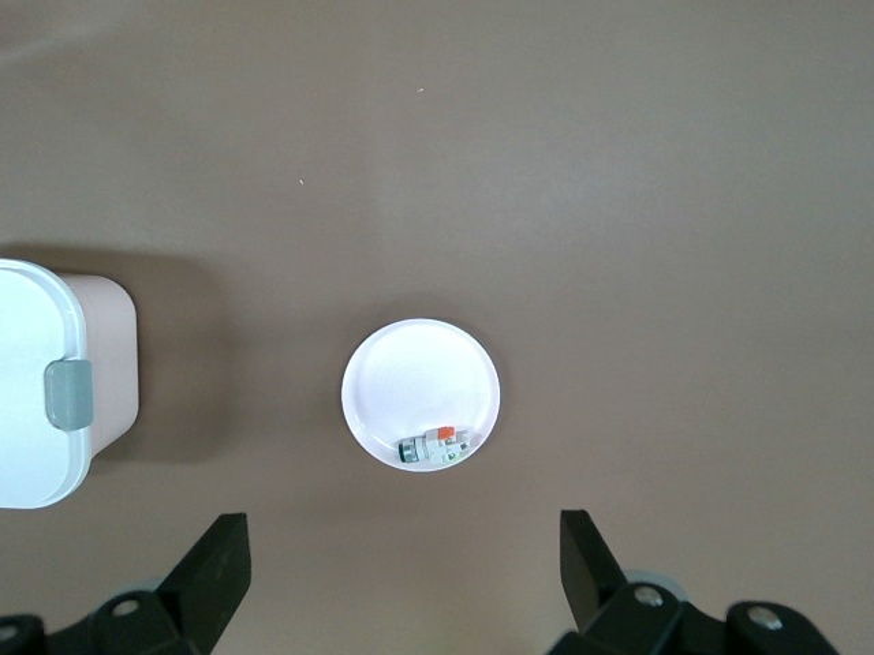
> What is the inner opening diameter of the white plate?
16.7cm
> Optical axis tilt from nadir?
9°
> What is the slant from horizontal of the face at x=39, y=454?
1°
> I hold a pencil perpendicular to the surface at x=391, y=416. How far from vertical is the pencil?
2°
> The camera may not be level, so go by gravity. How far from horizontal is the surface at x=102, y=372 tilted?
72°
